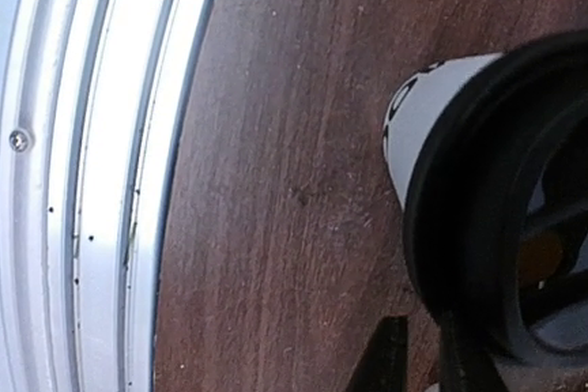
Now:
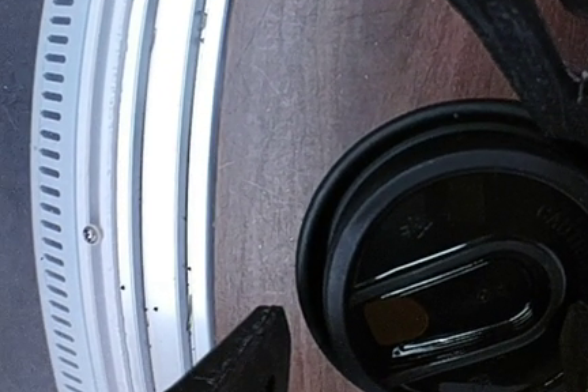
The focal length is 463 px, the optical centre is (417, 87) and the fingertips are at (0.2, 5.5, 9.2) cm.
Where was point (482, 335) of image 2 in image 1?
out of view
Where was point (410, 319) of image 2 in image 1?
[549, 254]
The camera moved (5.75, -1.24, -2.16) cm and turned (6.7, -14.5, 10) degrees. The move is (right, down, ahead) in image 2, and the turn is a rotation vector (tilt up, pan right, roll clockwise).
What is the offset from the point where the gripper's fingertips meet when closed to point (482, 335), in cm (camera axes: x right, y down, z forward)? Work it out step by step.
In image 1: out of view, so can't triangulate
Depth ≈ 9.4 cm
Right of the camera ≈ 1.5 cm
Down from the camera ≈ 5.6 cm
Offset = (right, down, depth) − fingertips = (1.5, 5.6, 9.4) − (0.2, 5.5, 9.2) = (1.3, 0.1, 0.2) cm
Between the fingers? yes
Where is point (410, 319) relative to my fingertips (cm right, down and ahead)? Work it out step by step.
In image 1: (549, 254)
Lens distortion: significant, but it mostly cancels in the depth
Without the rotation = (549, 254) rotated by (-6.7, 14.5, -10) degrees = (739, 302)
Parallax in x = 739 − 410 = 329 px
Pixels from centre = 739 − 417 = 322 px
Depth = (focal length × move right − pixels from centre × move ahead) / parallax = (463 × 5.75 − 322 × (-2.16)) / 329 = (2662.25 − (-695.52)) / 329 = 3357.77 / 329 = 10.2 cm
Right of the camera ≈ -0.2 cm
Down from the camera ≈ 5.6 cm
Offset = (right, down, depth) − fingertips = (-0.2, 5.6, 10.2) − (0.2, 5.5, 9.2) = (-0.4, 0.1, 1.0) cm
Between the fingers? maybe
